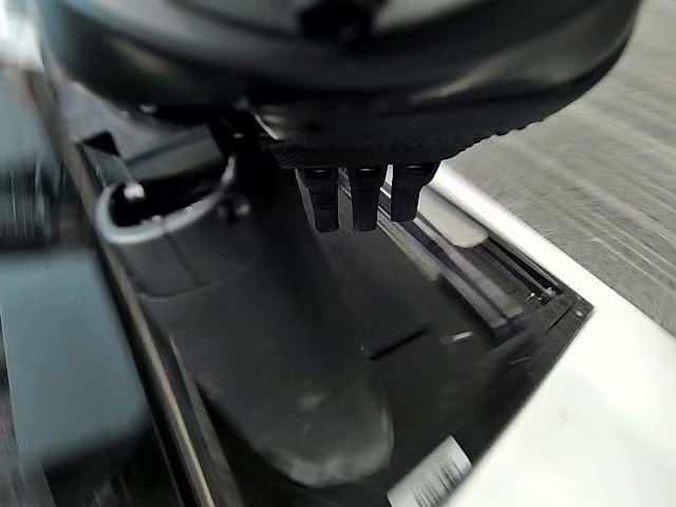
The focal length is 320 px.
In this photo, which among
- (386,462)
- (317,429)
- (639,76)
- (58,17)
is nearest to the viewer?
(58,17)

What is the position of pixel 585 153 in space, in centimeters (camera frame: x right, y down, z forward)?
(36.9, -15.8, 48.2)

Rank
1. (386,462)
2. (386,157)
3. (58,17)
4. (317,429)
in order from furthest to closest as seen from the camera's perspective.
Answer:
(386,462) > (317,429) > (386,157) > (58,17)

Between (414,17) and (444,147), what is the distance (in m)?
0.03

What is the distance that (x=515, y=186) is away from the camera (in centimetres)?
55.8

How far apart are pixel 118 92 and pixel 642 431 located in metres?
0.36

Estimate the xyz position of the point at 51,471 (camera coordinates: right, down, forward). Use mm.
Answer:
(-115, 85, 123)

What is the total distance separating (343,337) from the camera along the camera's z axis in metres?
0.10

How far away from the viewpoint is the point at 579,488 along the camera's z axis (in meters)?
0.17

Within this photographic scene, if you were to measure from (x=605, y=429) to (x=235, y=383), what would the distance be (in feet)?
0.89

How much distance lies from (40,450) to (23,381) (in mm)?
33

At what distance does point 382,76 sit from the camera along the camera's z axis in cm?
4.6

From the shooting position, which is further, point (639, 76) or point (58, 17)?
point (639, 76)

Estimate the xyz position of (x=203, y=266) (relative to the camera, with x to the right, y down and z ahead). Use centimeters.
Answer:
(-2.6, 0.2, 5.9)

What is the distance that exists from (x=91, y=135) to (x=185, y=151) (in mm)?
72

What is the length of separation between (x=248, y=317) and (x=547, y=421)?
0.731 ft

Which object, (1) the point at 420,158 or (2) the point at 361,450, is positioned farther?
(2) the point at 361,450

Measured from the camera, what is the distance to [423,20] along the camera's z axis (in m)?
0.04

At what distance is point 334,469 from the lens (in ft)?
0.40

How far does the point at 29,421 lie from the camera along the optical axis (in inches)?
5.13

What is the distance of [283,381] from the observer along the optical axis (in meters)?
0.09

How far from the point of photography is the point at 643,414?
0.846 ft

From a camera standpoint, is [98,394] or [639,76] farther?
[639,76]
